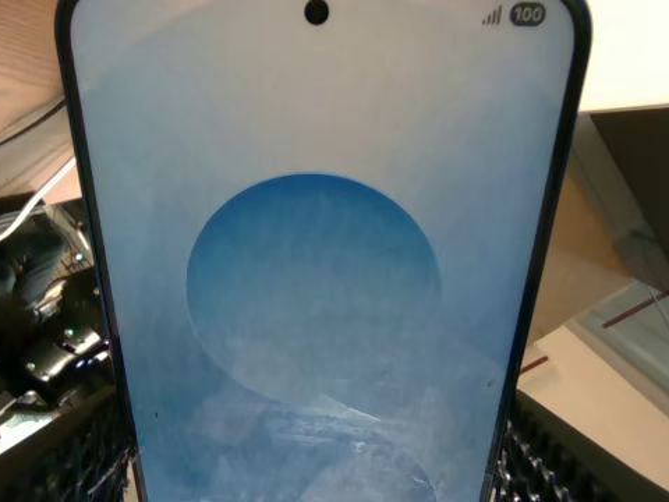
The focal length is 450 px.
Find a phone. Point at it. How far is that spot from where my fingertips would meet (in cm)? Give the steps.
Where the fingertips would meet: pixel (312, 412), depth: about 9.5 cm
Phone: pixel (324, 138), depth: about 7.1 cm
Ahead = object depth - fingertip depth = 7.1 - 9.5 = -2.4 cm
Right of the fingertips: about 0.2 cm
Down from the fingertips: about -5.1 cm
Distance = sqrt(ahead^2 + right^2 + down^2) = sqrt((-2.4)^2 + 0.2^2 + (-5.1)^2) = 5.6 cm
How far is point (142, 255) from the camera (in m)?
0.079
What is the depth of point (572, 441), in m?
0.069
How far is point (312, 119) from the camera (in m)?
0.070
